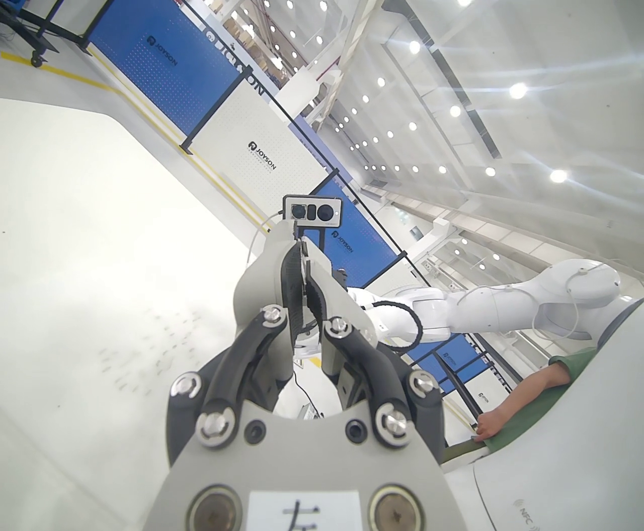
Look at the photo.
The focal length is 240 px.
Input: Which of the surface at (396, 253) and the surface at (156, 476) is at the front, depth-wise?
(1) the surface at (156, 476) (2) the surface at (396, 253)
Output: 1
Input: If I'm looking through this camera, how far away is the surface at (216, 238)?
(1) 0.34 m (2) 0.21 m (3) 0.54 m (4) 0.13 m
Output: 3
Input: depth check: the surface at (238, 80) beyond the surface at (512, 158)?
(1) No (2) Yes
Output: 1
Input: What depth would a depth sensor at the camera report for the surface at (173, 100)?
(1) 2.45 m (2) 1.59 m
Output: 1
